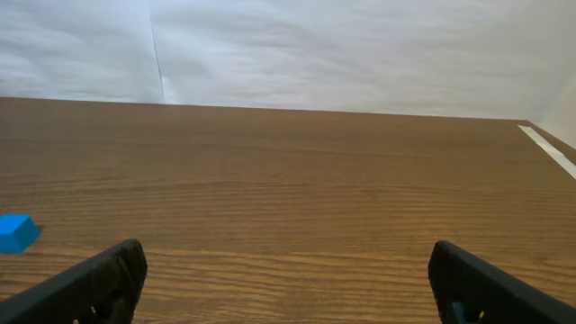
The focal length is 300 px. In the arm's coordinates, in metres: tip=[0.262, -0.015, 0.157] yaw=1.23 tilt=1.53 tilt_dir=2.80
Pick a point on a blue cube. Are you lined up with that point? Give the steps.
Blue cube: pixel (19, 229)
Where the gripper would land if lowered straight down: below the image
Error right in the image ≈ -0.260 m
Error up in the image ≈ 0.142 m
Image right, in the arm's axes = (cos(yaw), sin(yaw)) = (cos(1.23), sin(1.23)) = (0.334, 0.942)
Image up, in the arm's axes = (-sin(yaw), cos(yaw)) = (-0.942, 0.334)
Move = error right × image right + error up × image up = -0.260 × (0.334, 0.942) + 0.142 × (-0.942, 0.334) = (-0.221, -0.197) m
New position = tip + move = (0.262, -0.015) + (-0.221, -0.197) = (0.041, -0.212) m
Distance to move = √((-0.221)² + (-0.197)²) = 0.296 m
Lined up (within 0.02 m)? 0.296 ≥ 0.02, so no
